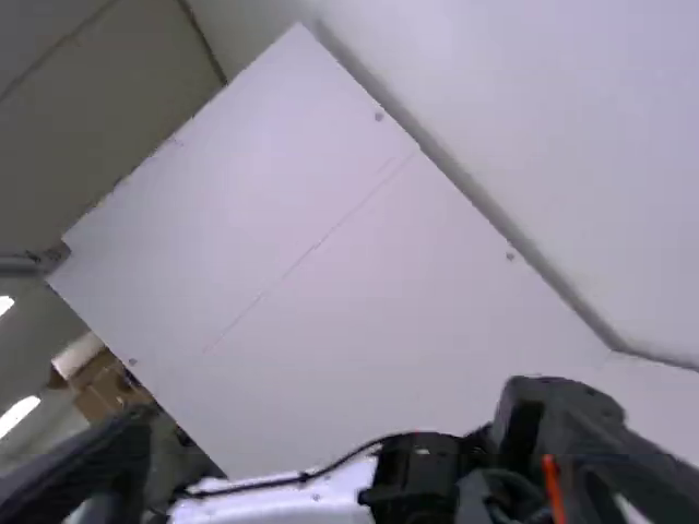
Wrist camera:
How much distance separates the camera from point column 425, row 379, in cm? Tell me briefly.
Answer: Point column 425, row 379 is at a depth of 89.7 cm.
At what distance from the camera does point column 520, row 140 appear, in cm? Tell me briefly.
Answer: Point column 520, row 140 is at a depth of 67.7 cm.
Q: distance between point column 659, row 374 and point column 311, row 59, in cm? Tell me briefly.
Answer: As the crow flies, point column 659, row 374 to point column 311, row 59 is 91.2 cm.
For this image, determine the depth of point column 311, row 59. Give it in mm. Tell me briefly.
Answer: Seen from the camera, point column 311, row 59 lies at a depth of 908 mm.
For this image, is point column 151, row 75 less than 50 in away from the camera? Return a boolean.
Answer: False
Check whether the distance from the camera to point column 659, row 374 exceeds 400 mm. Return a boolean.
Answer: True
